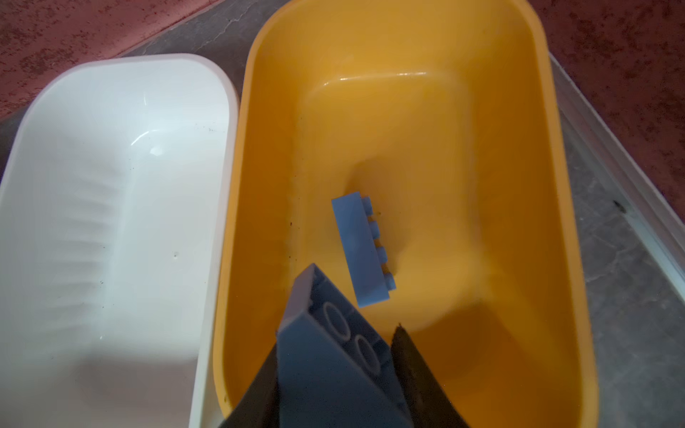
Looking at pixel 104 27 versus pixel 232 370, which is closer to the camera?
pixel 232 370

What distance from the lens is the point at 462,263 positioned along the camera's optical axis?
0.541 feet

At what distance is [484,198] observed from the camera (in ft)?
0.541

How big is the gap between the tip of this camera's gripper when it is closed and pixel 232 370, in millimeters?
62

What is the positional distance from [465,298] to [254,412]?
0.479 feet

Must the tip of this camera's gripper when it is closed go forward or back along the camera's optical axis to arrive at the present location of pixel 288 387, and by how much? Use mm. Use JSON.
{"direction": "back", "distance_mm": 30}

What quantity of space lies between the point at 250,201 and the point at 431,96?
15.6 centimetres

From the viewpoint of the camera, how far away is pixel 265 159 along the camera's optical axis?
6.19 inches

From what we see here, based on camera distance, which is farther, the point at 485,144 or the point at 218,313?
the point at 485,144

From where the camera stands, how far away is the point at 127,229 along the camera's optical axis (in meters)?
0.209

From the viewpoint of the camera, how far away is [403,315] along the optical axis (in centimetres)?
16.4

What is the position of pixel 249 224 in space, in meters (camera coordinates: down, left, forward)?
(0.009, 0.052, 0.140)

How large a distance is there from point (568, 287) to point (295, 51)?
0.196 metres

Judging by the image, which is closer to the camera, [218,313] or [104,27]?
[218,313]

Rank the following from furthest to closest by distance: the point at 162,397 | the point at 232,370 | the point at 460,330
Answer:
the point at 162,397, the point at 460,330, the point at 232,370

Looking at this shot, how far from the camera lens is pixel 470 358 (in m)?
0.152

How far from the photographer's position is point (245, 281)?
0.445 feet

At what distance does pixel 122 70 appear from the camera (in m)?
0.167

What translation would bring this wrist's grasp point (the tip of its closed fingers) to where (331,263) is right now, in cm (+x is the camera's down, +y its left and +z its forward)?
(-1.2, 0.4, 8.3)

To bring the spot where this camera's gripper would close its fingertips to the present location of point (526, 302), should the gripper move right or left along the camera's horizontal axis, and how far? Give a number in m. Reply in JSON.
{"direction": "right", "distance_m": 0.099}

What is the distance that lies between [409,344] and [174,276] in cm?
19.4

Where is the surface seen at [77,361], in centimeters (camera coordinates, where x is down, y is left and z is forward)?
(11.1, 20.2, 18.6)

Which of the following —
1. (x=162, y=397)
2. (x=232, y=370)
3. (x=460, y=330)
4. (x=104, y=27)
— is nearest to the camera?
(x=232, y=370)

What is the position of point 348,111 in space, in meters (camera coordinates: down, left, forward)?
(-0.073, -0.009, 0.197)

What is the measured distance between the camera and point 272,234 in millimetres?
163

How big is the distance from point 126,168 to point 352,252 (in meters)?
0.221

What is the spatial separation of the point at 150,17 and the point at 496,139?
0.364 meters
